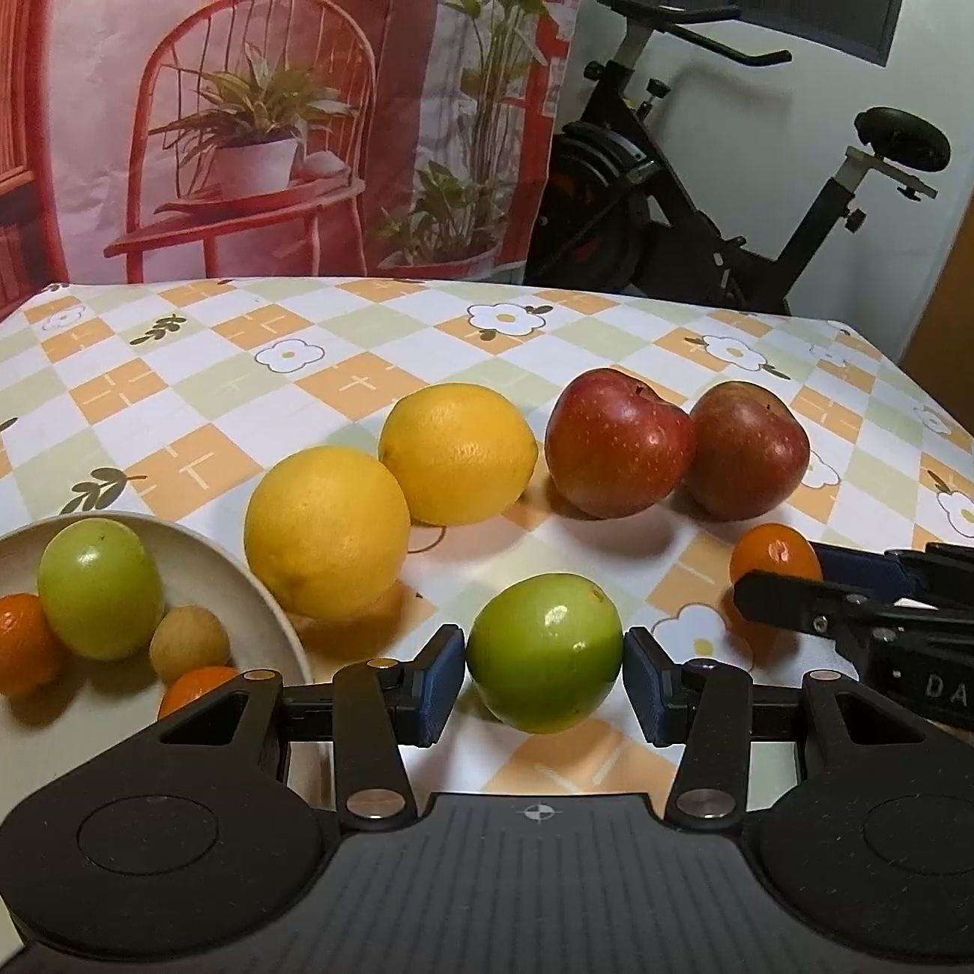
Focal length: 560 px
Query: For my lab report, what is the width of the green apple at (545, 647) in millimetres? Just the number.
Result: 41
Query: From where the camera stands, is the plate at (100, 718) or the exercise bike at (595, 238) closer?
Result: plate
